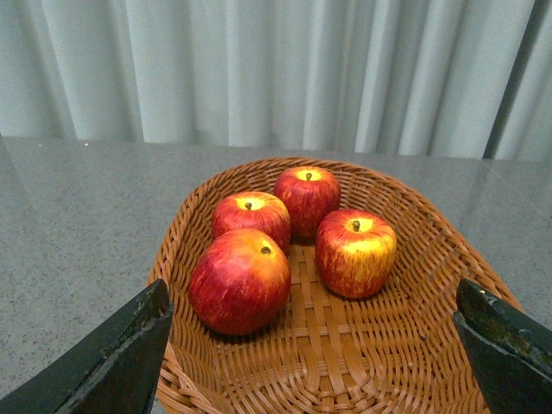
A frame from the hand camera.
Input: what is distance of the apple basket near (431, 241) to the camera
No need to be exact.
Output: 306 mm
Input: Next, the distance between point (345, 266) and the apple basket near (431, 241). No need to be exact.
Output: 90 mm
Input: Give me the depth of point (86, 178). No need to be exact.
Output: 524 mm
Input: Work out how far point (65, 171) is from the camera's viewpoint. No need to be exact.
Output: 545 mm
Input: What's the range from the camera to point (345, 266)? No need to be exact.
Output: 275 mm
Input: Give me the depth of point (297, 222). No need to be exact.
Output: 341 mm
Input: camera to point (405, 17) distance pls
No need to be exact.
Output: 567 mm
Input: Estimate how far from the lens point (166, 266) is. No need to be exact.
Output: 247 mm
